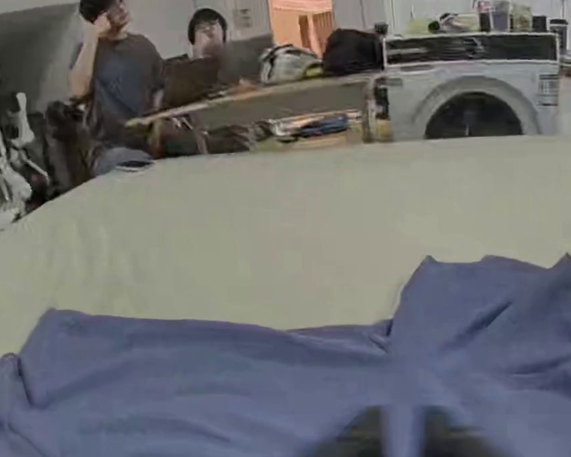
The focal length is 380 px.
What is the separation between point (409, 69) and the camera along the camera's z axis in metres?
1.13

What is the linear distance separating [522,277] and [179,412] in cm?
32.6

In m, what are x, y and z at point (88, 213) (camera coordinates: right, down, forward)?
(-0.521, -0.041, 0.933)

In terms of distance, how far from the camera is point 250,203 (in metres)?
0.71

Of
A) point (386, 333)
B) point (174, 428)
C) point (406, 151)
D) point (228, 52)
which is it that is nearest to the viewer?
point (174, 428)

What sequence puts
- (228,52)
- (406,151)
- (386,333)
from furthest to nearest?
(228,52)
(406,151)
(386,333)

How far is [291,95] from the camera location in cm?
124.9

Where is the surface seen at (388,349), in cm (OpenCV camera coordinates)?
(7.8, 9.7, 28.2)

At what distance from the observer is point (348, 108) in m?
1.33

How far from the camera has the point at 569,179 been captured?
0.53 m

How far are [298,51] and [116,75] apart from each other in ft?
2.96

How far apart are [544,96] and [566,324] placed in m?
1.08

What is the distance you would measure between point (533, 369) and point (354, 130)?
1.74 metres

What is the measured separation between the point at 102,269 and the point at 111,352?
0.828 feet

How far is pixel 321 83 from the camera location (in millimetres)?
1171

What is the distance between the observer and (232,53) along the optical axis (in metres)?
1.56

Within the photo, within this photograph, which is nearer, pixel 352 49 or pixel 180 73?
pixel 352 49

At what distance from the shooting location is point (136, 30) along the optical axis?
16.304ft

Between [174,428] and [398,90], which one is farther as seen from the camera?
[398,90]

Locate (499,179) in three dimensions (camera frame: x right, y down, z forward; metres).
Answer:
(0.369, -0.092, 0.585)

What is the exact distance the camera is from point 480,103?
3.627 feet

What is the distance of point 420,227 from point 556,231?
0.596 feet

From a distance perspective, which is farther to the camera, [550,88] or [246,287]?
[550,88]
